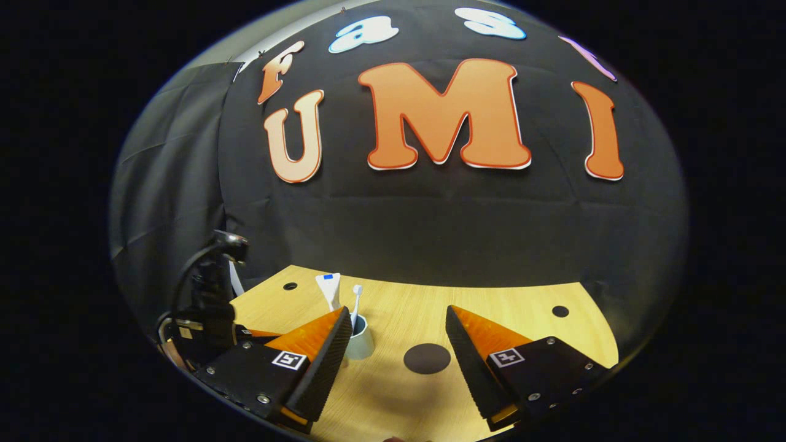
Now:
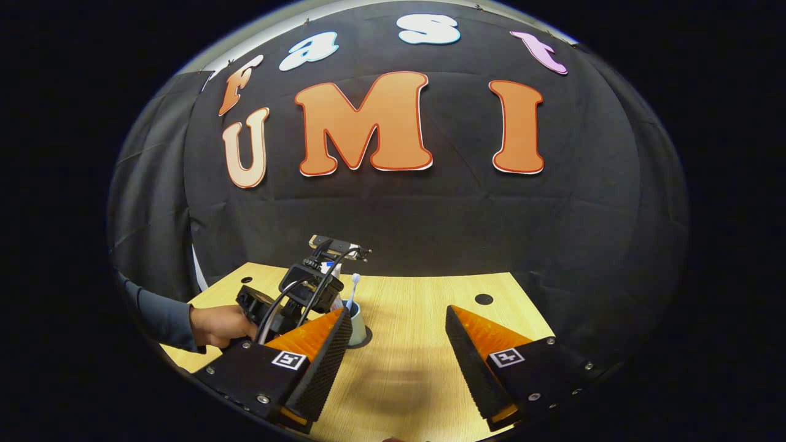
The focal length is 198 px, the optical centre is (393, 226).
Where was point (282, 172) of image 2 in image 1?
[342, 164]
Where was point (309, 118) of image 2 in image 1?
[379, 100]
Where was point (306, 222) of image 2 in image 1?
[368, 224]
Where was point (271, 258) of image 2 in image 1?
[320, 261]
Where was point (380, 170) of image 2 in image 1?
[471, 167]
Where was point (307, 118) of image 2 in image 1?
[377, 100]
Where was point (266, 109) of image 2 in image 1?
[320, 92]
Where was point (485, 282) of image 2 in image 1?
[558, 292]
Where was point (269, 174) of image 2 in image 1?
[325, 167]
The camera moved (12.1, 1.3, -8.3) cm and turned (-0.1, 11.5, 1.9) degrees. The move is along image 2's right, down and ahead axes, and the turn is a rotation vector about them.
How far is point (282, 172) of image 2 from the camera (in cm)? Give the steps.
Same point in image 1: (342, 164)
Lens distortion: too large to triangulate
Depth ≈ 54.9 cm
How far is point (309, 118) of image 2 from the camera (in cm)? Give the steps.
Same point in image 1: (379, 100)
Lens distortion: too large to triangulate
Depth ≈ 45.5 cm
